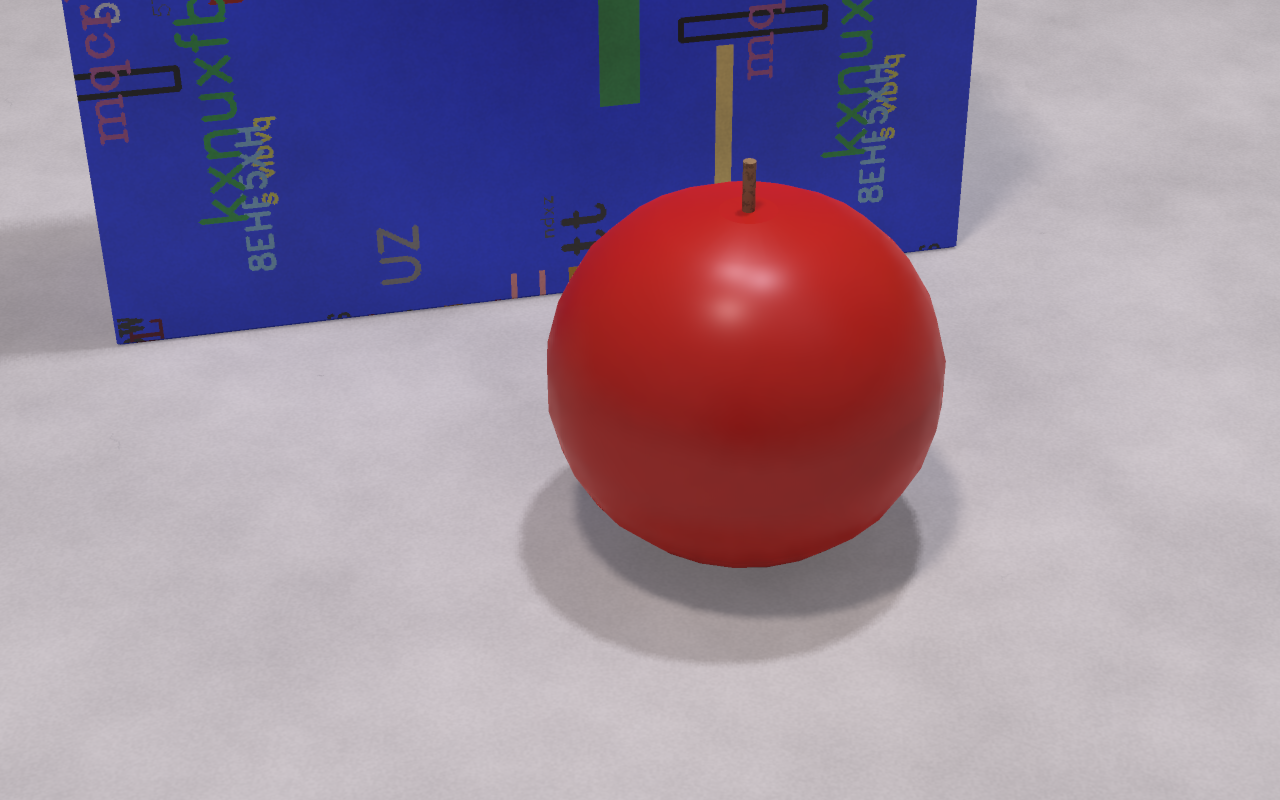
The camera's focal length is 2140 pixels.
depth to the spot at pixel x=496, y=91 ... 0.49 m
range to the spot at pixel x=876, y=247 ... 0.40 m
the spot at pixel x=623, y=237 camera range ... 0.41 m
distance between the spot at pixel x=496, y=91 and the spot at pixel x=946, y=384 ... 0.12 m
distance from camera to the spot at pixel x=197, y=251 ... 0.49 m
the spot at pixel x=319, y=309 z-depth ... 0.51 m
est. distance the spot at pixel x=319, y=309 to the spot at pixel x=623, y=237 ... 0.13 m
